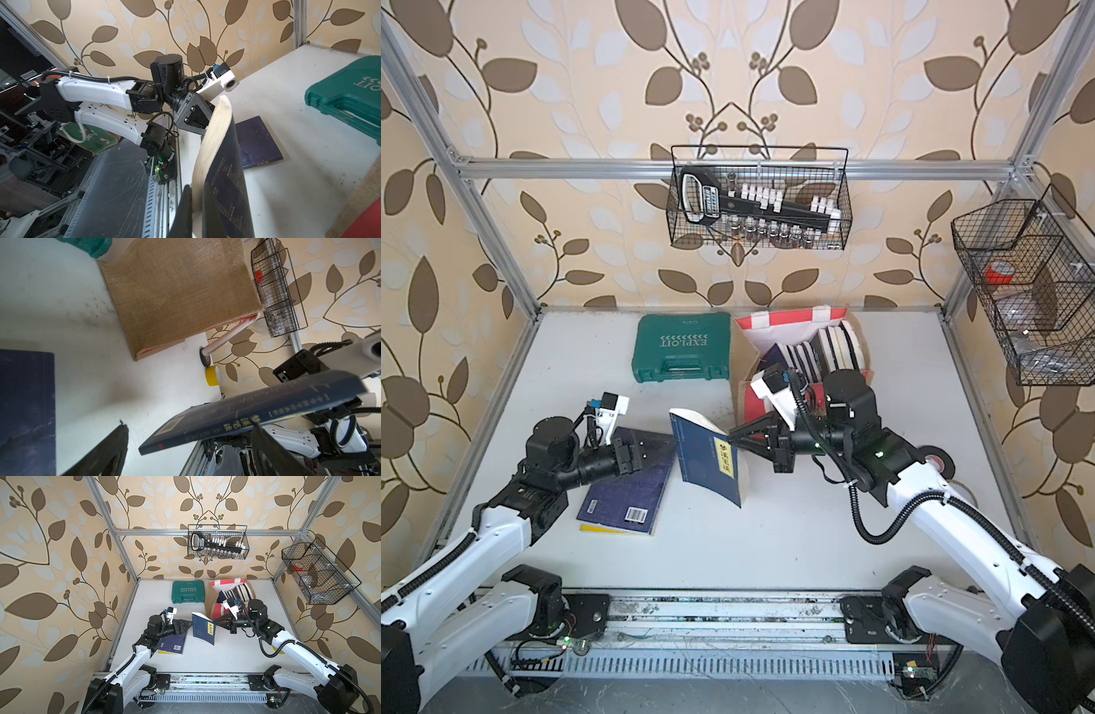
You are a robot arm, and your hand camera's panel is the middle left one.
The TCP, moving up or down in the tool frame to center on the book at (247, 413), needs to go 11 millimetres up.
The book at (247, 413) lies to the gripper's right.
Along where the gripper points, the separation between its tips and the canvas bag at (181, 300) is 197 millimetres.
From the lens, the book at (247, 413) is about 95 millimetres away.
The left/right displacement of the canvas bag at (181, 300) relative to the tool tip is 15 millimetres left.
